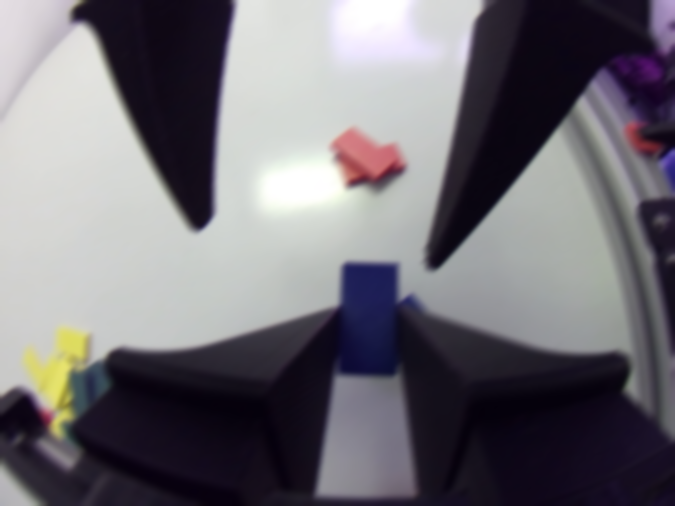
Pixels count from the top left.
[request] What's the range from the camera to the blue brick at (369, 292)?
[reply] 15.3 cm
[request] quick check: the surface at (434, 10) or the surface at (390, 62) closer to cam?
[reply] the surface at (390, 62)
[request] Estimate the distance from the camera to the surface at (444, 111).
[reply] 22.9 cm
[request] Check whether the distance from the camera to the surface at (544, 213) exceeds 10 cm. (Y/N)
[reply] Y
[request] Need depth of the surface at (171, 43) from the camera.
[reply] 6.2 cm
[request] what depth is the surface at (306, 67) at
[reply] 25.4 cm
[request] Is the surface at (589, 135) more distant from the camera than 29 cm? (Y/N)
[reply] N
